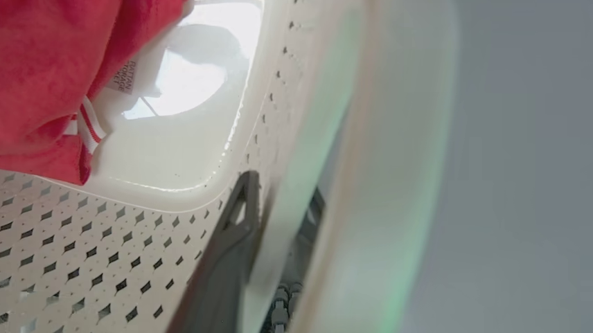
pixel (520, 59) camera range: 41.2 cm
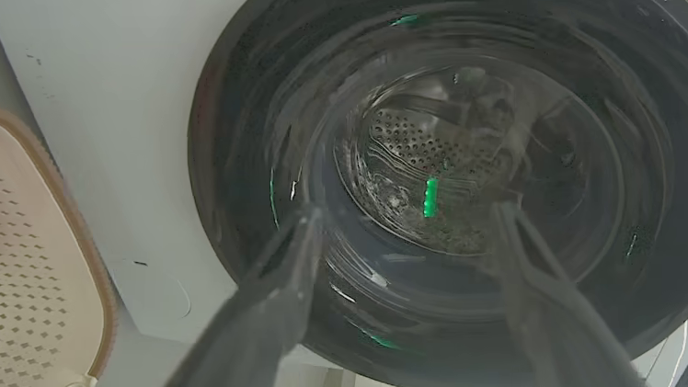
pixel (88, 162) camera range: 55.1 cm
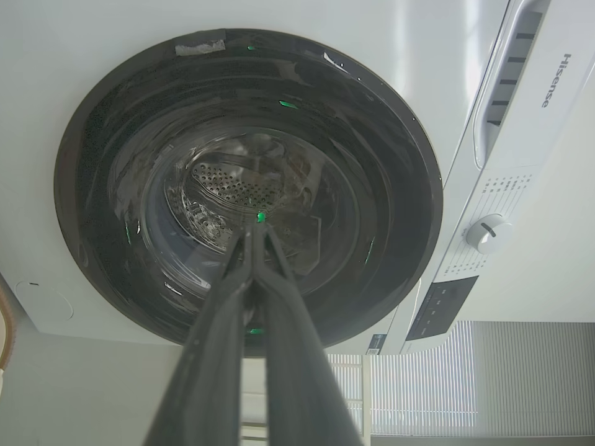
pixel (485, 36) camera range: 32.1 cm
